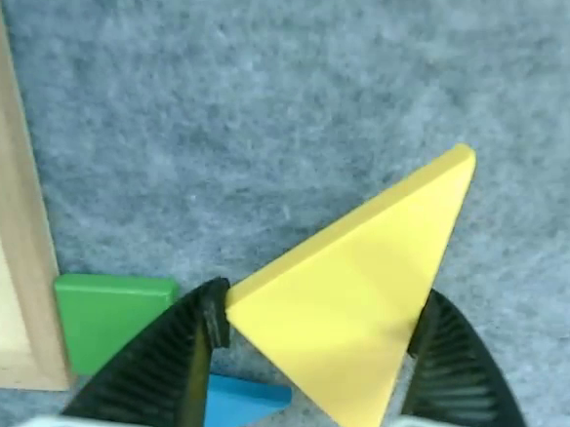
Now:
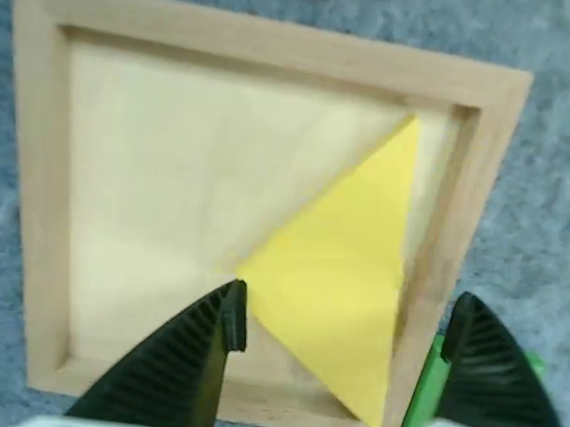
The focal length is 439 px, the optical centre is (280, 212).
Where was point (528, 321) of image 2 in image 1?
[155, 248]
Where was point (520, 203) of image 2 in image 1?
[84, 127]
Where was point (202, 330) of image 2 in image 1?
on the gripper
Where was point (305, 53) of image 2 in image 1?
out of view
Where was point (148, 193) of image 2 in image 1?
out of view
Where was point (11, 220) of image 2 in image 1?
out of view
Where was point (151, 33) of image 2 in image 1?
out of view
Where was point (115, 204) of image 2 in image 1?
out of view
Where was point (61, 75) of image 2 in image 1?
out of view
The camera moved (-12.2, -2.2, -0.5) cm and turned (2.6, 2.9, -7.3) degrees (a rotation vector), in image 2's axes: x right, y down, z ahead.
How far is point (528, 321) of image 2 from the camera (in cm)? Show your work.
Match in image 1: (155, 248)
Lens distortion: small
Without the rotation = (155, 248) rotated by (-2.6, -2.9, 7.3) degrees = (125, 251)
Parallax in x = 125 - 528 = -403 px
Pixels from centre = 125 - 280 = -155 px
Depth = (focal length × move right - pixels from centre × move ahead) / parallax = (439 × (-12.2) - (-155) × (-0.5)) / (-403) = (-5355.8 - 77.5) / (-403) = -5433.3 / (-403) = 13.5 cm
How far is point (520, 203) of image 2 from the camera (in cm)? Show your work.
Match in image 1: (84, 127)
Lens distortion: small
Without the rotation = (84, 127) rotated by (-2.6, -2.9, 7.3) degrees = (70, 120)
Parallax in x = 70 - 520 = -450 px
Pixels from centre = 70 - 280 = -210 px
Depth = (focal length × move right - pixels from centre × move ahead) / parallax = (439 × (-12.2) - (-210) × (-0.5)) / (-450) = (-5355.8 - 105) / (-450) = -5460.8 / (-450) = 12.1 cm
